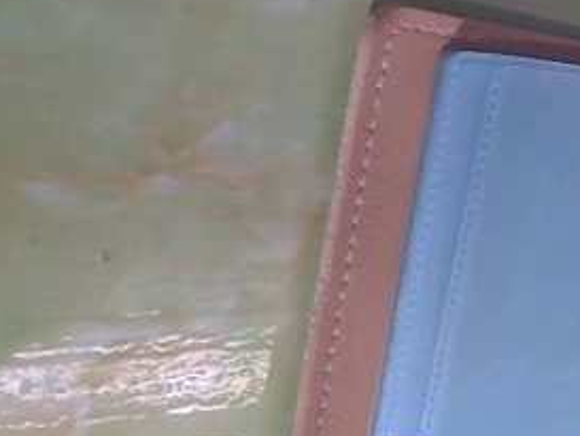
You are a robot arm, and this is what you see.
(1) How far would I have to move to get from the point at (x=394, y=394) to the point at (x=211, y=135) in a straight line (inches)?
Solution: About 2.0 in.
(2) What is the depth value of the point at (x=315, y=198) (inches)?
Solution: About 5.0 in.
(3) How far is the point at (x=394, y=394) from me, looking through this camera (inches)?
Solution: About 5.3 in.
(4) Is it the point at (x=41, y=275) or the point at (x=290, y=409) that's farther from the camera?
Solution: The point at (x=290, y=409).
